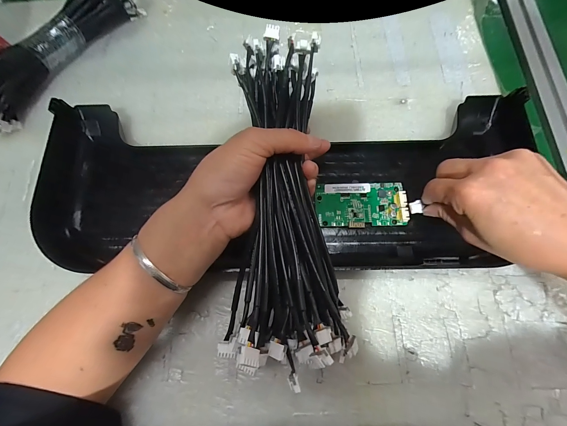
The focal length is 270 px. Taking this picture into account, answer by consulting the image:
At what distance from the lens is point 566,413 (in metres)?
0.234

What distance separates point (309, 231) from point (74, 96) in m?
0.341

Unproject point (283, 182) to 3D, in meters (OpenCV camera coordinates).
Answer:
(0.000, -0.024, 0.209)

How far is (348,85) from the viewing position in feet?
1.132

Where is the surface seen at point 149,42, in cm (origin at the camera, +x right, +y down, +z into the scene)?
(-18.9, -24.0, 37.8)

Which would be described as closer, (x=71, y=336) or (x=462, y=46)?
(x=71, y=336)

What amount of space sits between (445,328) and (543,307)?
9.9cm

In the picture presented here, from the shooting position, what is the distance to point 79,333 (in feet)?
0.593

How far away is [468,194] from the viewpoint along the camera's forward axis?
0.194 metres

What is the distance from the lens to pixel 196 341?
256 mm

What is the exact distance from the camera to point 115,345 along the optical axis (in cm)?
18.7

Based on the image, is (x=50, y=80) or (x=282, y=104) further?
(x=50, y=80)

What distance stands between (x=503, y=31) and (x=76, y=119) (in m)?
0.563

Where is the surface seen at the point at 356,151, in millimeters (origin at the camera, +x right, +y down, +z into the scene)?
(84, -71, 307)

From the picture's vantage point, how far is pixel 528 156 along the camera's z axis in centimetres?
18.9

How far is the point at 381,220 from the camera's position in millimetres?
280

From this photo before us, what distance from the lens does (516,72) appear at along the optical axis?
1.156 ft

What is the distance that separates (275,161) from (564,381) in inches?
12.70

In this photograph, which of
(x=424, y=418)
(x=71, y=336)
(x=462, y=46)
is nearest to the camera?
(x=71, y=336)

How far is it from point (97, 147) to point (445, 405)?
1.470ft

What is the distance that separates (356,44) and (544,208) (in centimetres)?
30.2

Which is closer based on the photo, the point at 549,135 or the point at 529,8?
the point at 549,135

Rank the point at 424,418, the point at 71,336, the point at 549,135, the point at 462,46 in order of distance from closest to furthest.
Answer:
the point at 71,336
the point at 424,418
the point at 549,135
the point at 462,46
